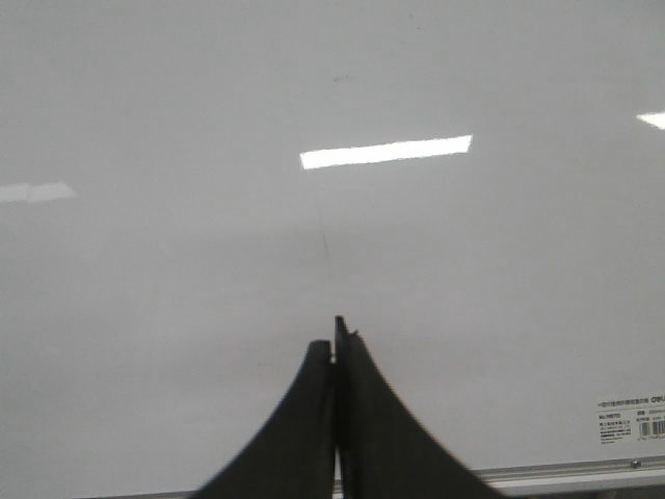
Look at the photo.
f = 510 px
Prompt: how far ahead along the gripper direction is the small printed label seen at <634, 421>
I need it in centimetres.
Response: 15.5 centimetres

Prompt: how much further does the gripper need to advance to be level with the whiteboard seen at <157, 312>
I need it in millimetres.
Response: 185 millimetres

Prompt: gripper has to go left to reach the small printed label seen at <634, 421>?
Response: no

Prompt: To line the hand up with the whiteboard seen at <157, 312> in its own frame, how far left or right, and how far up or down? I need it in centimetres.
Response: 11.1 centimetres to the left; 8.5 centimetres down

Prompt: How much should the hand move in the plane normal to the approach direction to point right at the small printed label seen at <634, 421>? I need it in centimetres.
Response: 17.9 centimetres to the right; 14.2 centimetres down

